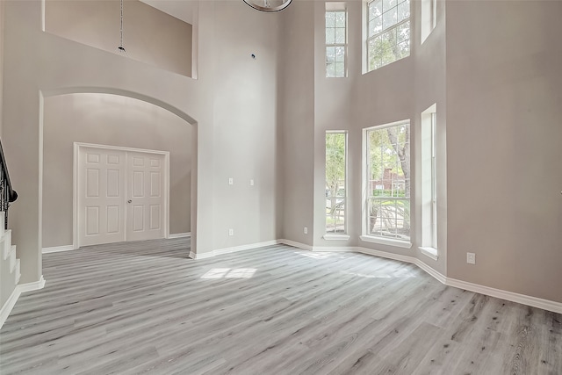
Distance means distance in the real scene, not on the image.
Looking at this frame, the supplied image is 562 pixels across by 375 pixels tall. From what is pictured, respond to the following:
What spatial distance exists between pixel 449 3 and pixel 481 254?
3094 millimetres

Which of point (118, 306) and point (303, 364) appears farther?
point (118, 306)

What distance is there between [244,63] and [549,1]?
4269 millimetres

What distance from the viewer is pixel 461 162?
3.19 metres

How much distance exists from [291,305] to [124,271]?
8.37 ft

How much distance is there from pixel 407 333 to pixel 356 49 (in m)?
4.68

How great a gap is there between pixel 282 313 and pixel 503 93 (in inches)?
130

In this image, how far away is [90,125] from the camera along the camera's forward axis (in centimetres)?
533

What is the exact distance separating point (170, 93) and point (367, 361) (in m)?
4.28

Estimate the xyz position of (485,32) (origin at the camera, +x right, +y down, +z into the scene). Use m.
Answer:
(2.33, -1.76, 3.00)

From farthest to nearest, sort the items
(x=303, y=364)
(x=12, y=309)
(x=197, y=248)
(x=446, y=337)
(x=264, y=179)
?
(x=264, y=179) > (x=197, y=248) > (x=12, y=309) > (x=446, y=337) > (x=303, y=364)

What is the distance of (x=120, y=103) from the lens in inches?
223

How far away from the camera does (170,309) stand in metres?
2.55

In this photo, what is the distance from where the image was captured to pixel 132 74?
3.77 m

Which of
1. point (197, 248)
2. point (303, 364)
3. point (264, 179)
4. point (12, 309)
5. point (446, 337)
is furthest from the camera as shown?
point (264, 179)

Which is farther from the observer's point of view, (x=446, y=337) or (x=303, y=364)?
(x=446, y=337)

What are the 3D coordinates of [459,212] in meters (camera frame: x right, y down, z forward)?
(2.18, 0.31, 3.21)

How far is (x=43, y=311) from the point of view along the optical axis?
2.50m

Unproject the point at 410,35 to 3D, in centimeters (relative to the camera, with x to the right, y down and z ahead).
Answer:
(209, -246, 425)

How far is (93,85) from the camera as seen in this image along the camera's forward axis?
136 inches

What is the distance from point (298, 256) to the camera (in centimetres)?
462

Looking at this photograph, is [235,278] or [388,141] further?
[388,141]

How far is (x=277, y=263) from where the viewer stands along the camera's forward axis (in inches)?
165
